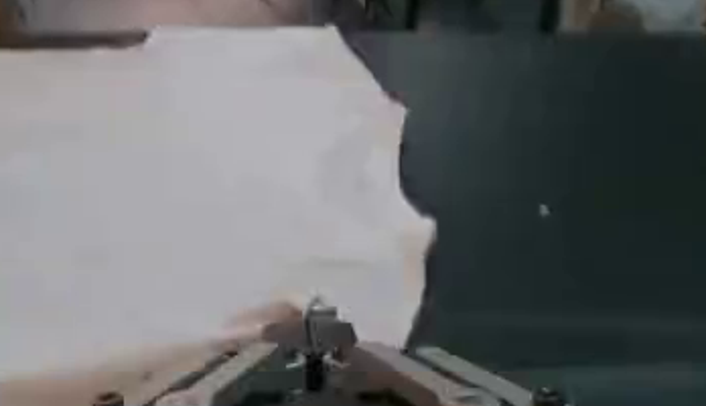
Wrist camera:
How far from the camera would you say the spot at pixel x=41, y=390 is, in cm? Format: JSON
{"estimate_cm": 29.1}
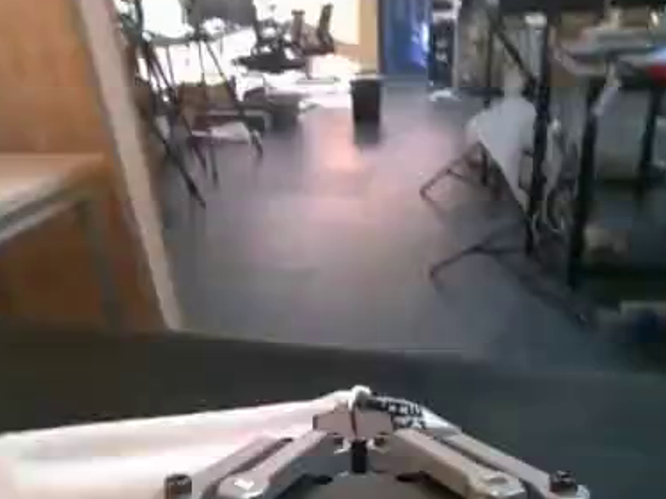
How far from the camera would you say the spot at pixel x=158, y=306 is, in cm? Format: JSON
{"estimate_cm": 110.1}
